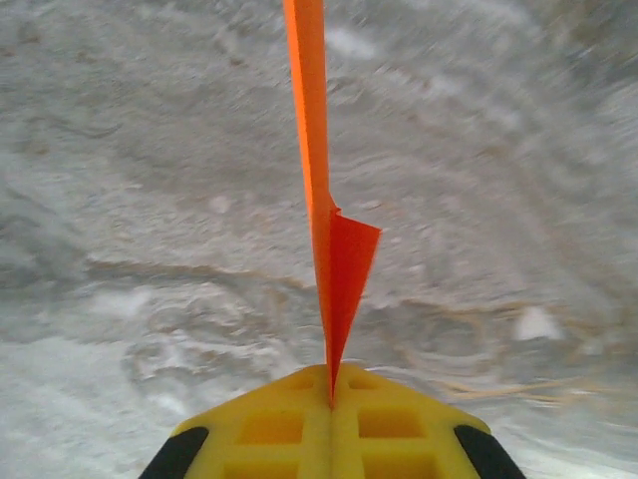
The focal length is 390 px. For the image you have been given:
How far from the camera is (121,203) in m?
0.230

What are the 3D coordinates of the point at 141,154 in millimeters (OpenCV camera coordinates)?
(-108, -51, 229)

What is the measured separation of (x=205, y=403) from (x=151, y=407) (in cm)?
3.3

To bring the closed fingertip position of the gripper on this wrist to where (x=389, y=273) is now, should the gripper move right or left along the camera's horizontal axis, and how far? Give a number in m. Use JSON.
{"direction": "right", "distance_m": 0.033}

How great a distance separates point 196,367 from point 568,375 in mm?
195

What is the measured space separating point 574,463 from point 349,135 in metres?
0.201

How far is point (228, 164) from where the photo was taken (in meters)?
0.222

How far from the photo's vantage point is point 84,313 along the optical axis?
229 mm

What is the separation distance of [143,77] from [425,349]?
0.736ft

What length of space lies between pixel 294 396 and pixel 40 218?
0.780ft

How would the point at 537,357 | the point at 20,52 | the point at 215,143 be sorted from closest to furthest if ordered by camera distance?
the point at 537,357 → the point at 215,143 → the point at 20,52

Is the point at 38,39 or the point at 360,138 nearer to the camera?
the point at 360,138

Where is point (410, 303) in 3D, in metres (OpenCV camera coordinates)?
(0.045, 0.033, 0.205)

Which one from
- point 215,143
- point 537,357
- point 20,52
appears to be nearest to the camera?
point 537,357

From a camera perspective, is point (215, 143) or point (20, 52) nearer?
point (215, 143)

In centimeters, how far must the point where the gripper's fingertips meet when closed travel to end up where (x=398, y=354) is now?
12.0

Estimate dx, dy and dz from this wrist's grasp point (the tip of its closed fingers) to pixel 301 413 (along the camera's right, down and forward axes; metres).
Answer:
(-0.005, -0.004, -0.024)

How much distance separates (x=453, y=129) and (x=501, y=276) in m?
0.081

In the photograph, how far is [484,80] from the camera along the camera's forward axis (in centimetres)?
20.5

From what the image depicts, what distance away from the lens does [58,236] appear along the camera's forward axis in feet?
0.768

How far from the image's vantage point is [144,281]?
225mm

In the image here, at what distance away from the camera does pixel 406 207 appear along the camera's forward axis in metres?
0.208

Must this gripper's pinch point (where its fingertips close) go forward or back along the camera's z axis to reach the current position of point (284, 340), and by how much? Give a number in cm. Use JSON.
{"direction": "forward", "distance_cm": 12.0}

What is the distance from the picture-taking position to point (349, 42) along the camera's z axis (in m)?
0.216

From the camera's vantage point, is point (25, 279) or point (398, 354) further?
point (25, 279)

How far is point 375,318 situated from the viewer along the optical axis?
0.207 meters

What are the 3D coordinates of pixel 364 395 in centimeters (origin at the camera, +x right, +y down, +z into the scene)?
(0.8, 2.9, 7.3)
